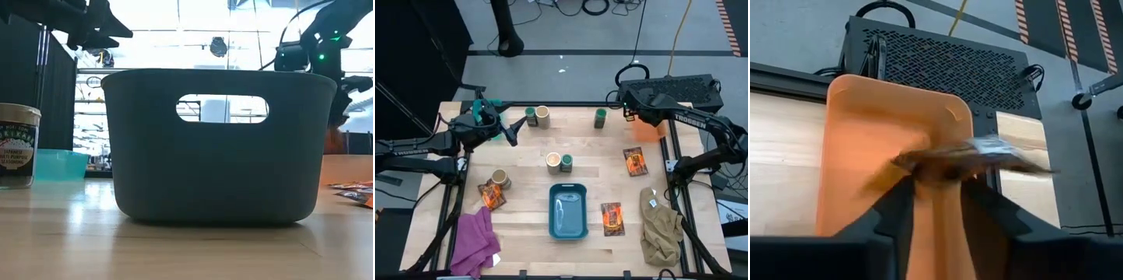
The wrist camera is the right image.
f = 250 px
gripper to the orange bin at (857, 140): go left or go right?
left
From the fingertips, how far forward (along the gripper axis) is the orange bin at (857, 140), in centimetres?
13.5
